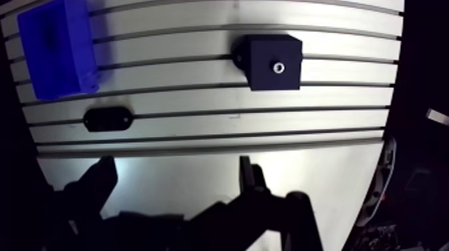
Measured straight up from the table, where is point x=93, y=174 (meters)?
0.308
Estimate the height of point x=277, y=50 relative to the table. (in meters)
0.071
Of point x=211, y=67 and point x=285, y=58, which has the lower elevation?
point x=211, y=67
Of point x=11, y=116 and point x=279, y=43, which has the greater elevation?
point x=279, y=43
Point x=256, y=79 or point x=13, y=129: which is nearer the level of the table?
point x=13, y=129
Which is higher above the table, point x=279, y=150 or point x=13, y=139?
point x=13, y=139
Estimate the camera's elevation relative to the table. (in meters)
0.422
